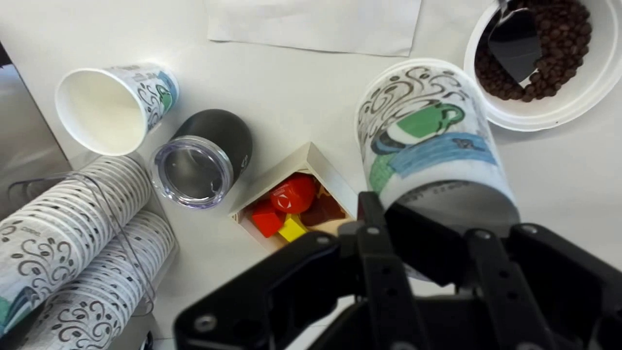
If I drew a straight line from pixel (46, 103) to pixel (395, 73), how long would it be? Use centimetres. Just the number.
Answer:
47.8
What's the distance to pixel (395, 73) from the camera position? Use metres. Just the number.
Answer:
0.212
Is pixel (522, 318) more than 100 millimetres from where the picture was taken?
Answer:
no
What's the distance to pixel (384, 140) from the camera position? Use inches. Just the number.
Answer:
6.9
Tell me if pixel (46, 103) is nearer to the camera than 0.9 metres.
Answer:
yes
